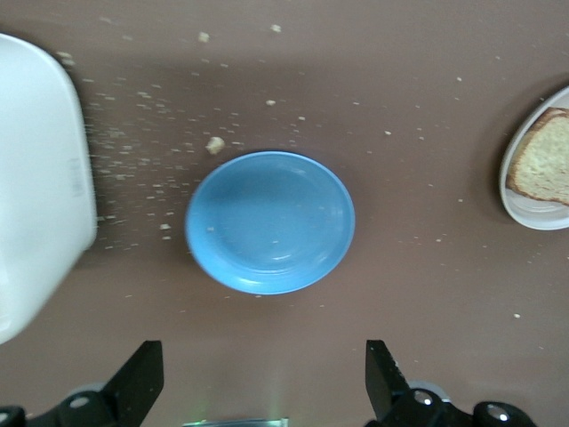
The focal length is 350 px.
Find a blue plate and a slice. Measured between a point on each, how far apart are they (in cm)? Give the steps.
Blue plate: pixel (271, 217), depth ≈ 42.3 cm
Slice: pixel (538, 173), depth ≈ 43.0 cm
Difference in the image plane ≈ 34.1 cm
Depth difference = 43.0 − 42.3 = 0.7 cm
Straight-line distance = √(difference in the image plane² + depth difference²) = √(34.1² + 0.7²) = 34.1 cm
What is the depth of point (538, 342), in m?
0.62
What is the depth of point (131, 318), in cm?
48.5
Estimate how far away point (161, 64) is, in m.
0.33
